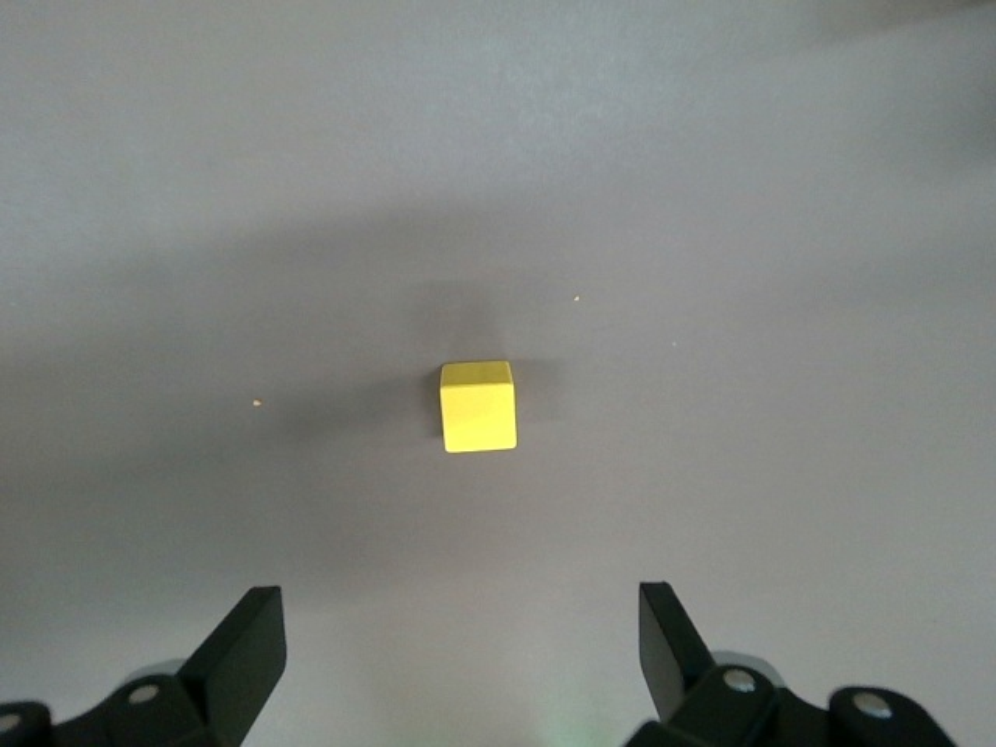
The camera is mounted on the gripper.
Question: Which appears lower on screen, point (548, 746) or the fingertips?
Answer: point (548, 746)

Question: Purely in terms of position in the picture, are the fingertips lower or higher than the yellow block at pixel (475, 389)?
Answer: lower

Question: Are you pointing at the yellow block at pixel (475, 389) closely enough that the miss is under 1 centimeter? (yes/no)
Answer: no

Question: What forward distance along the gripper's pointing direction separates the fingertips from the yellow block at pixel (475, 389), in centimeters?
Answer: around 25.0 centimeters

